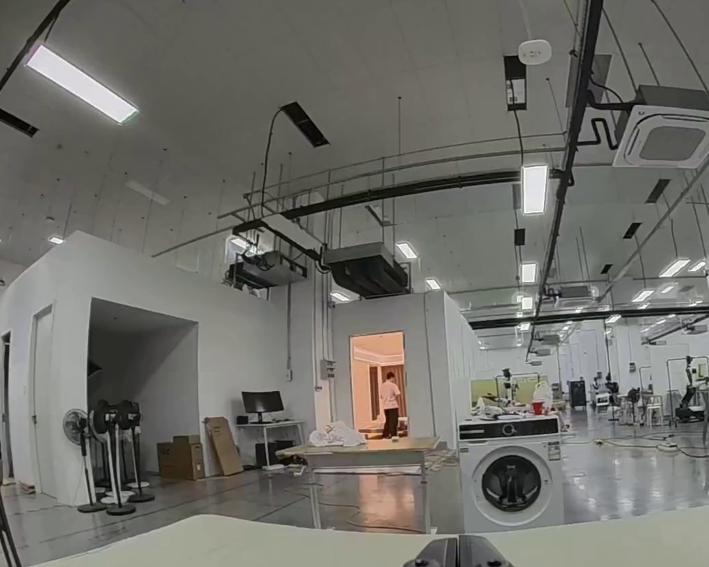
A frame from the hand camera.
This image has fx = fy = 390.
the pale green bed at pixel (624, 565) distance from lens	0.52 m
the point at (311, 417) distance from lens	6.89 m
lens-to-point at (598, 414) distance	6.72 m
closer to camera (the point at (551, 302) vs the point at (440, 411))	The point at (440, 411)
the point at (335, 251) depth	6.75 m
